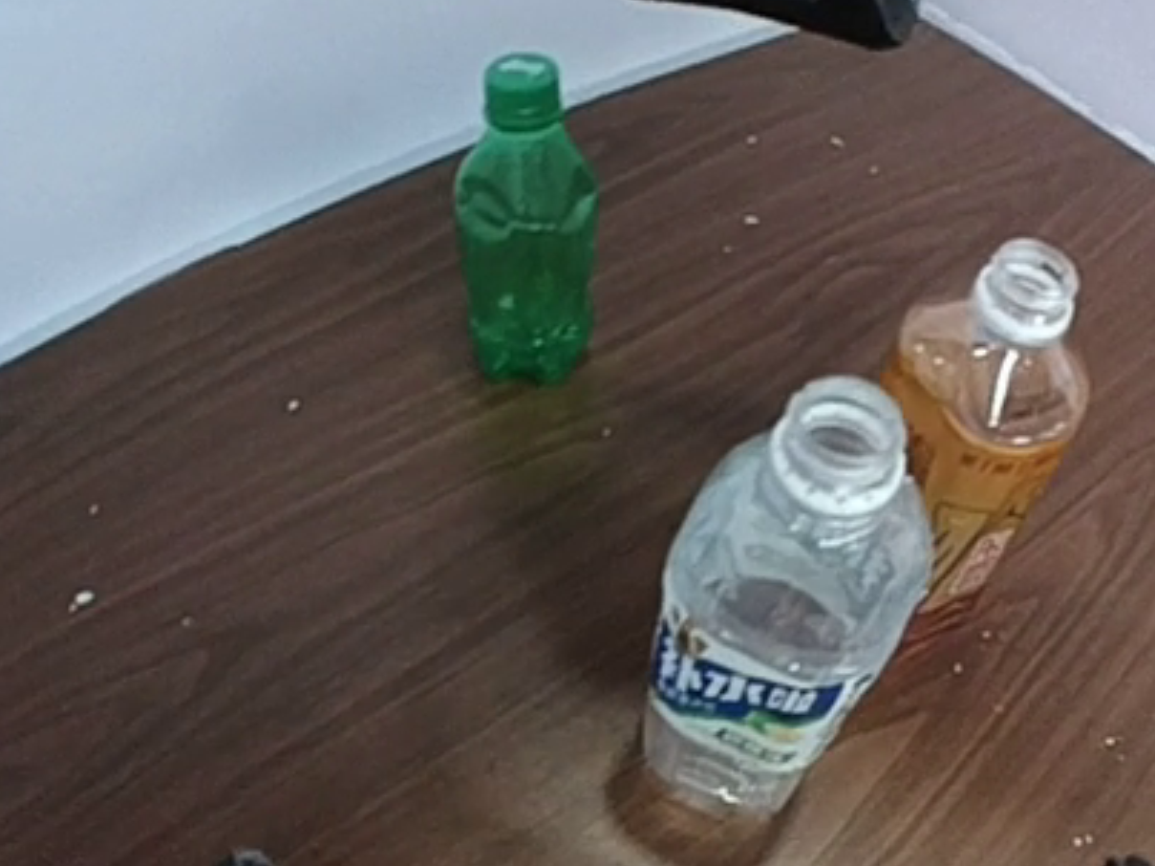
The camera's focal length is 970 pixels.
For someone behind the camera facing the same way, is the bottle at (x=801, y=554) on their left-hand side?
no
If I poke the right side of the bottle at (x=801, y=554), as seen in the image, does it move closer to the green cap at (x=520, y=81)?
yes
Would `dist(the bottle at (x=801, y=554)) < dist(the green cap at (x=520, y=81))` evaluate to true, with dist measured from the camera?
yes
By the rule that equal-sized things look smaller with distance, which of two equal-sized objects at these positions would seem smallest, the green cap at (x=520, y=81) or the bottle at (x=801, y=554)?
the green cap
